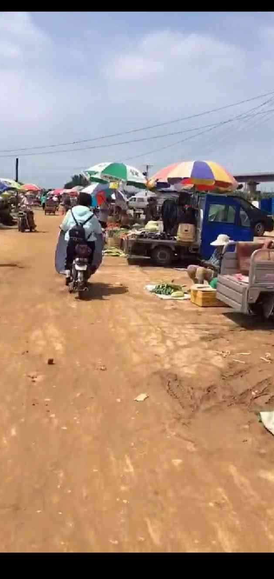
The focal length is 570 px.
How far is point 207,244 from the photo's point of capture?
1427cm

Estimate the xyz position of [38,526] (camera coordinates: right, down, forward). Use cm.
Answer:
(-55, 132, 321)

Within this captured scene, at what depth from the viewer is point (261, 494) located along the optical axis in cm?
362

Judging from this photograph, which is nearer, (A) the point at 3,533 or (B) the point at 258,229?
(A) the point at 3,533

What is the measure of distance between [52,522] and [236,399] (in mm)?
2437

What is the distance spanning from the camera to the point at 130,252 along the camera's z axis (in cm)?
1496

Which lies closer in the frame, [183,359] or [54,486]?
[54,486]

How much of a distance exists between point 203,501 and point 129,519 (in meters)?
0.49

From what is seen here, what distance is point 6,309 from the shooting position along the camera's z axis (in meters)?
8.70

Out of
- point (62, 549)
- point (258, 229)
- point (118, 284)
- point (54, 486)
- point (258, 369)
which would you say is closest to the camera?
point (62, 549)

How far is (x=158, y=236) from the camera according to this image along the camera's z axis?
589 inches

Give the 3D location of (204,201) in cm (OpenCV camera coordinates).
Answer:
(165, -214, 1387)

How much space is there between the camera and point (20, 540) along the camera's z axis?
3072 millimetres

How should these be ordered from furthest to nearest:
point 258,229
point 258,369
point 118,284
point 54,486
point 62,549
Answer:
point 258,229 > point 118,284 > point 258,369 > point 54,486 > point 62,549

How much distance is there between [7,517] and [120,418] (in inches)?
62.7

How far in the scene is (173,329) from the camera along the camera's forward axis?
25.3ft

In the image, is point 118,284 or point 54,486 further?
point 118,284

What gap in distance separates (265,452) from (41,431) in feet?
5.58

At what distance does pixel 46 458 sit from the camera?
4.01m

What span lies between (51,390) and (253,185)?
61346mm

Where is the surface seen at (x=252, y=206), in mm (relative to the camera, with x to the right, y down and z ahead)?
(3581, -2575, 17762)

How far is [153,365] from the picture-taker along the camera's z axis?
6062 millimetres

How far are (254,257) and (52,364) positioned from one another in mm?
3343
